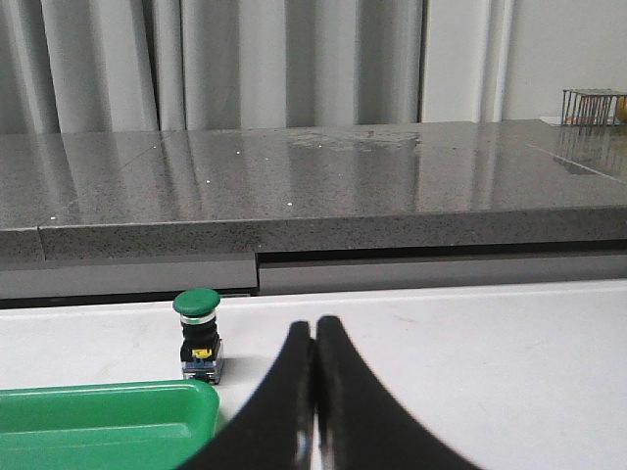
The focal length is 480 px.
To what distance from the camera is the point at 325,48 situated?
1.082 meters

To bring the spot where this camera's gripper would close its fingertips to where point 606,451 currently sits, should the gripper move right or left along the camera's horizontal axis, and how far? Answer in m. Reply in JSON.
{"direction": "right", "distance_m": 0.206}

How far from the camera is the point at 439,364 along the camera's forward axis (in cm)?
43.7

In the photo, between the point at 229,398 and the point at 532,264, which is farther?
the point at 532,264

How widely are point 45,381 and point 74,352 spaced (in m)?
0.044

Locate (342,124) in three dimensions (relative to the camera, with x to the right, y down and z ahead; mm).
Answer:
(75, -230, 1123)

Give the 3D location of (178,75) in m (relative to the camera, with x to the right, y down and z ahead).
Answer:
(-0.286, -0.321, 1.055)

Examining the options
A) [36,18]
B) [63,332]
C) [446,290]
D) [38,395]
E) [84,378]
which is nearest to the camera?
[38,395]

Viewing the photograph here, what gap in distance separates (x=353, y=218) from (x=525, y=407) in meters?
0.239

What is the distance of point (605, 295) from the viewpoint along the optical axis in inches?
21.56

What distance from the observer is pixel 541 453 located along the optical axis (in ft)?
1.125

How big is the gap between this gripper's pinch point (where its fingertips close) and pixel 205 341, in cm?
30.8

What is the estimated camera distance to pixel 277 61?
106.0cm

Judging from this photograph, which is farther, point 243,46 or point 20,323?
point 243,46

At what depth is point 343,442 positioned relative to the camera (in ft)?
0.220

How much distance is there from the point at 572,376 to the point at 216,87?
91.3cm

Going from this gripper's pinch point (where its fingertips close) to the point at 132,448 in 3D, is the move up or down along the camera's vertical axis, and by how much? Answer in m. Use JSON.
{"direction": "down", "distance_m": 0.132}

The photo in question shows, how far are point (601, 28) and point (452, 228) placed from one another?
31.25 inches

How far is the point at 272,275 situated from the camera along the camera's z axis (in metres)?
0.561

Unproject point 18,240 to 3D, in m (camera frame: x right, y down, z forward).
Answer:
(-0.310, 0.018, 0.516)

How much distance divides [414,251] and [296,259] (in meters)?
0.138

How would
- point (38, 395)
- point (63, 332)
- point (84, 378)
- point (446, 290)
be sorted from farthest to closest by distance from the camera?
point (446, 290)
point (63, 332)
point (84, 378)
point (38, 395)

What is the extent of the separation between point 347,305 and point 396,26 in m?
0.733

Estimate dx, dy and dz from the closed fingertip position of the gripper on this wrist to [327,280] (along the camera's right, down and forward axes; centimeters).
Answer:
(1.7, 3.5, 44.9)

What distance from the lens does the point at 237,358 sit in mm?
452

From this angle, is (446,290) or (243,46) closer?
(446,290)

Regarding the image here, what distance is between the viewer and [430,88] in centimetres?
107.3
